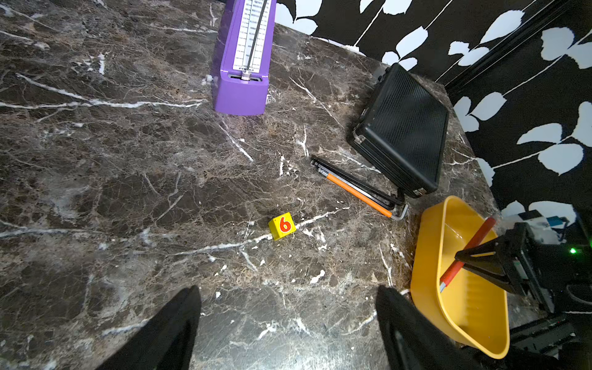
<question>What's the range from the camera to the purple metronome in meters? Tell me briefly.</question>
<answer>Estimated at 0.281 meters.</answer>
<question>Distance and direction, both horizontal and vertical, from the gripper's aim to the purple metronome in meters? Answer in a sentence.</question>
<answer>Go 0.063 meters left and 0.128 meters up.</answer>
